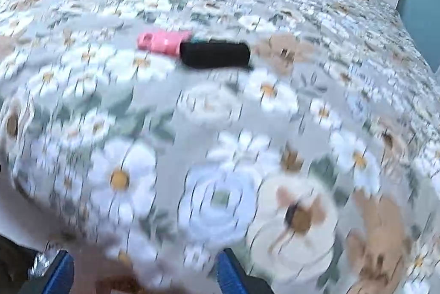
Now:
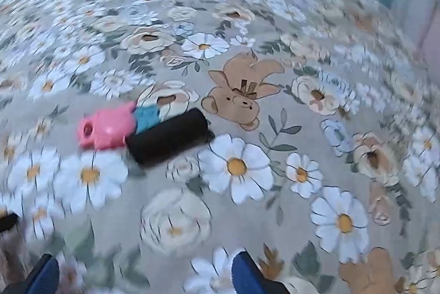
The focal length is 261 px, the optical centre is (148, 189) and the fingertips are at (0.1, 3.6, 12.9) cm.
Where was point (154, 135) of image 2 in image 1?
[205, 47]
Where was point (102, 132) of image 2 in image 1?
[160, 41]
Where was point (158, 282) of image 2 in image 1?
[183, 143]
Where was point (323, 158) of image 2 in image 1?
[343, 114]
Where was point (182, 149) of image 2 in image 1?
[225, 66]
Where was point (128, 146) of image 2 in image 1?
[181, 50]
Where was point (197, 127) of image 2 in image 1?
[242, 53]
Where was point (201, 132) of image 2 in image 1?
[244, 59]
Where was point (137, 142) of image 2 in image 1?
[189, 47]
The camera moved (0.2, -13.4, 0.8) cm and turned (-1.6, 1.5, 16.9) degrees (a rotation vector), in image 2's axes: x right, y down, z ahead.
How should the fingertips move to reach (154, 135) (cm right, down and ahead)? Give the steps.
Match in image 1: (205, 47)
Lens distortion: too large to triangulate
Depth by eye ≈ 26.3 cm
Right of the camera = (x - centre x) * depth / focal length = (154 - 148) * 26.3 / 261 = 0.6 cm
Down from the camera = (y - centre y) * depth / focal length = (135 - 189) * 26.3 / 261 = -5.4 cm
From the fingertips = (right, down, depth) - fingertips = (0.6, -5.4, 26.3) - (0.1, 3.6, 12.9) = (0.5, -9.0, 13.4) cm
Between the fingers? no
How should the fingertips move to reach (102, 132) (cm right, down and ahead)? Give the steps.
Match in image 1: (160, 41)
Lens distortion: too large to triangulate
Depth by eye ≈ 29.3 cm
Right of the camera ≈ -5.2 cm
Down from the camera ≈ -6.6 cm
From the fingertips = (right, down, depth) - fingertips = (-5.2, -6.6, 29.3) - (0.1, 3.6, 12.9) = (-5.3, -10.2, 16.4) cm
Between the fingers? no
